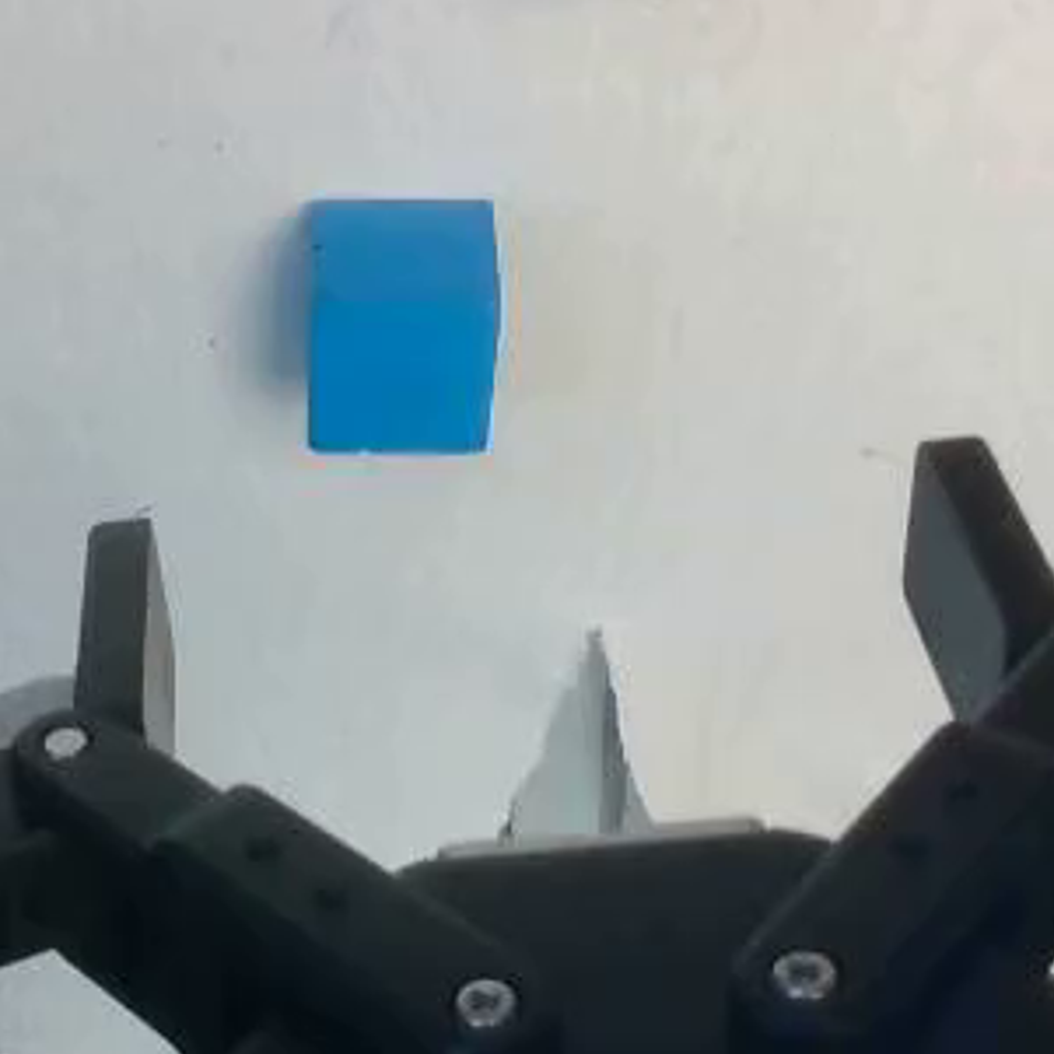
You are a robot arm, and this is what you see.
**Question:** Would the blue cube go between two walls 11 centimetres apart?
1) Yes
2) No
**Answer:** 1

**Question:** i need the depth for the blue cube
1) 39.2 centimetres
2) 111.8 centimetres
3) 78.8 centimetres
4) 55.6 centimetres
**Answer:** 4

